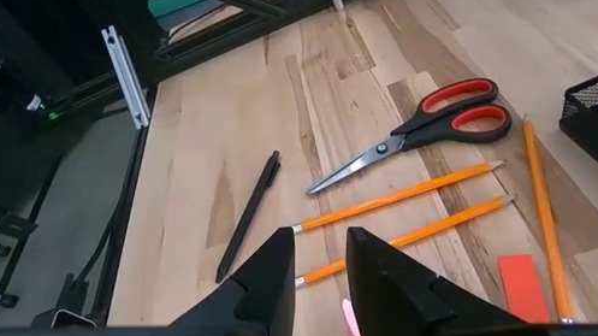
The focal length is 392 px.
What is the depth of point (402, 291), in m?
0.068
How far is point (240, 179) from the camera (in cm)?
41.2
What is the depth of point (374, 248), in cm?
8.9
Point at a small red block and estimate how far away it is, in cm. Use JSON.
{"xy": [522, 282], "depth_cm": 24.3}
